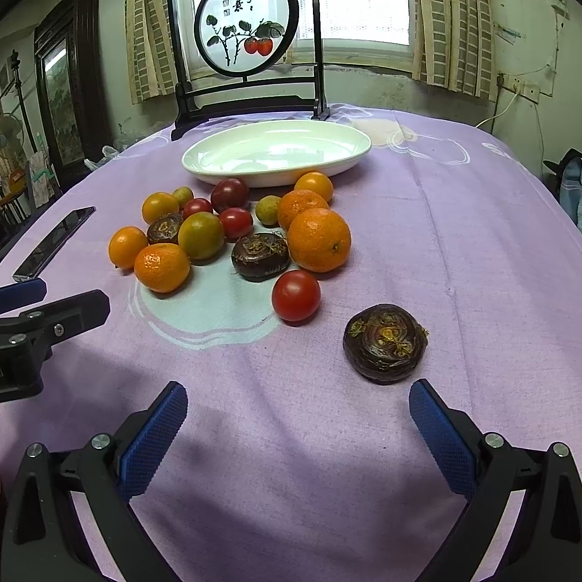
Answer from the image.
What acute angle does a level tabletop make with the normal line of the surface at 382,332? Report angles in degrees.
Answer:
82 degrees
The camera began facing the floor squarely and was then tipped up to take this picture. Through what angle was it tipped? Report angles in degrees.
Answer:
43 degrees
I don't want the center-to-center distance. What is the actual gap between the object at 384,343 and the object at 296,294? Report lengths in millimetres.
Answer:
24 mm
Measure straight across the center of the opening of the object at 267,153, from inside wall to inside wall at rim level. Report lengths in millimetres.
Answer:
240 mm
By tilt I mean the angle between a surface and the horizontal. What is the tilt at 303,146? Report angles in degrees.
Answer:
3 degrees
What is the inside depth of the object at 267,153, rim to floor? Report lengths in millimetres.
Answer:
31 mm
